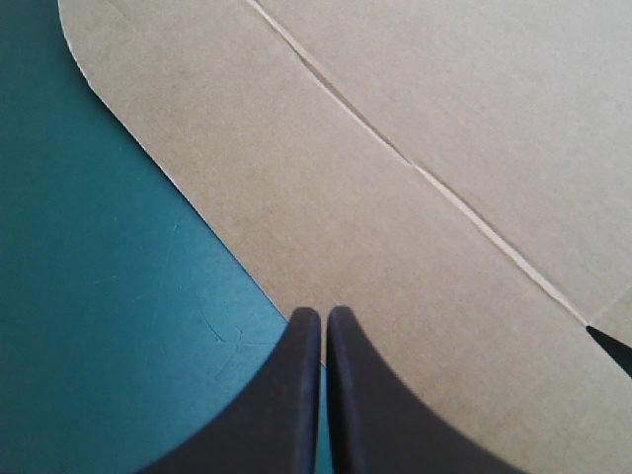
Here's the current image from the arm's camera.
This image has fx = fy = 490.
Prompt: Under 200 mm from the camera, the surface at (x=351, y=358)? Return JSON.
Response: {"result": true}

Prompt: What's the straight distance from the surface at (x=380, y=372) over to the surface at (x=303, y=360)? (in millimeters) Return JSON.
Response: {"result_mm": 14}

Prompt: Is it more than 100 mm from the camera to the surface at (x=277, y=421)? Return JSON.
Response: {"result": false}

